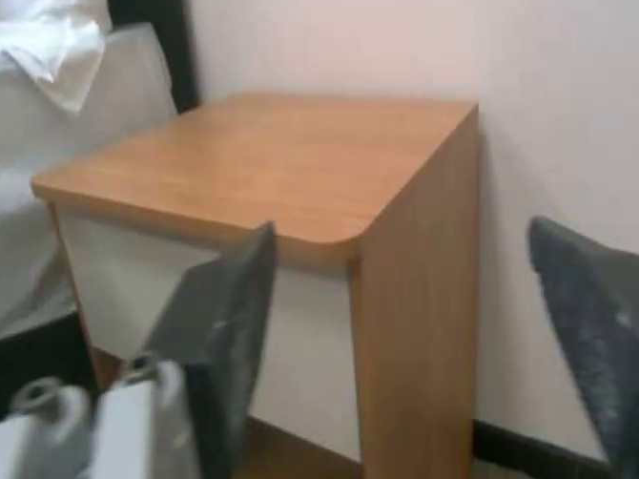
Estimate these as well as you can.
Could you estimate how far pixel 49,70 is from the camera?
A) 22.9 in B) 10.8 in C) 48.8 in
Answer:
A
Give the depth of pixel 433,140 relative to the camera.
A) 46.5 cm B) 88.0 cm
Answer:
A
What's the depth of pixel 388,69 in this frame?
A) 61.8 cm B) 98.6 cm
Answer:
A
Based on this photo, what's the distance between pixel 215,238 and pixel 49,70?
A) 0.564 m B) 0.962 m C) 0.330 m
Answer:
C
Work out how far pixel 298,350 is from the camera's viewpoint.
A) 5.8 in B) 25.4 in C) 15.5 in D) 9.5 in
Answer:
C
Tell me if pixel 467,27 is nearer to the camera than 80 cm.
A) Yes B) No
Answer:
A
